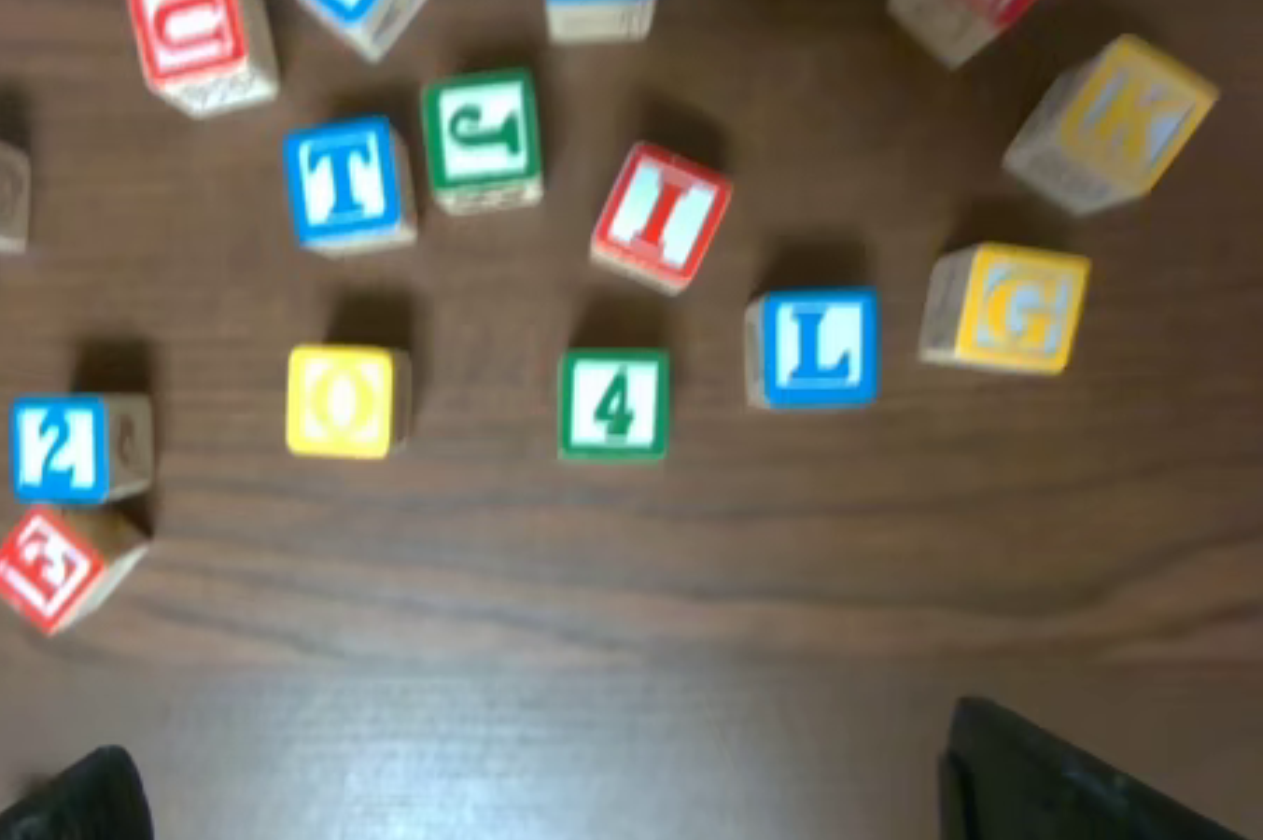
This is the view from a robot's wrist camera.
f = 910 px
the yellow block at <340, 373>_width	31 mm
